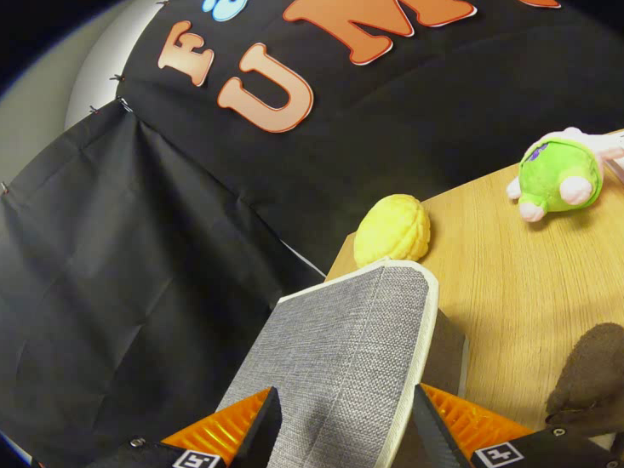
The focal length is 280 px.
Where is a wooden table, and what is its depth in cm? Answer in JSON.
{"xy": [516, 281], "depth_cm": 32.3}
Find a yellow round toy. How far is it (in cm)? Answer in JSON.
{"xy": [393, 228], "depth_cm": 47.4}
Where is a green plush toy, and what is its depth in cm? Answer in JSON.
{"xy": [558, 175], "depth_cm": 24.6}
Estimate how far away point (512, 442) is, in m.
0.07
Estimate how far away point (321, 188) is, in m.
0.85
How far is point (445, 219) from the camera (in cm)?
54.6
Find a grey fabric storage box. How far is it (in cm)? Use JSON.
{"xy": [451, 356], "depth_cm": 26.5}
